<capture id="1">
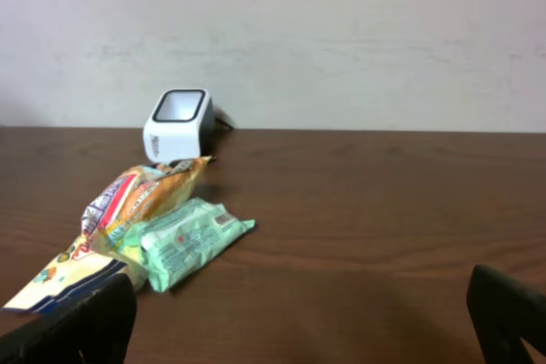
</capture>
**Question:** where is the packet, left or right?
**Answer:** left

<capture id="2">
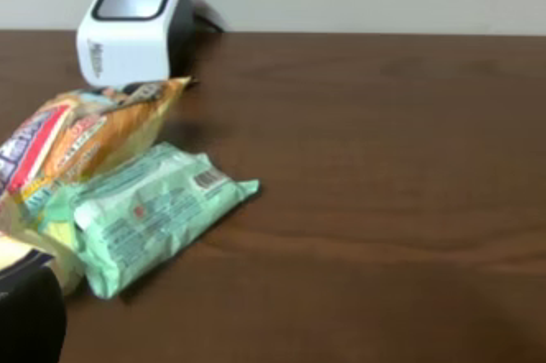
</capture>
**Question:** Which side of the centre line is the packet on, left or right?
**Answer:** left

